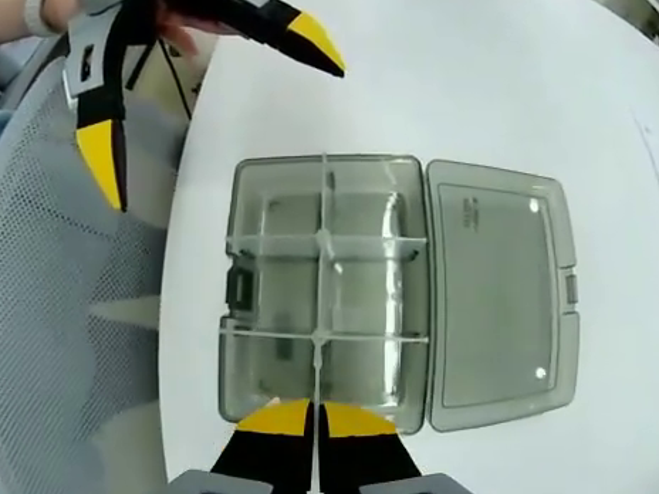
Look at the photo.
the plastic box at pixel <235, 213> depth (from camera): 7 inches
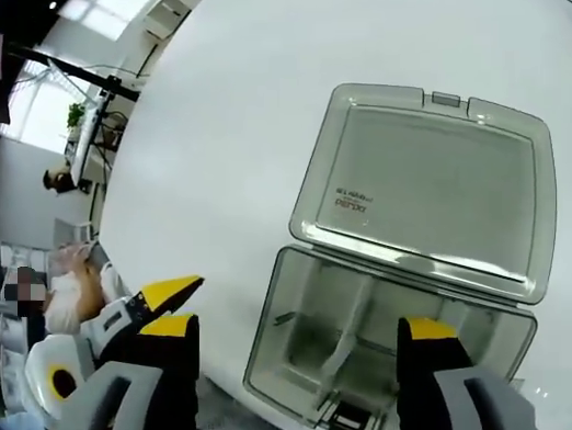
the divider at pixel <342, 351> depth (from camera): 6 inches
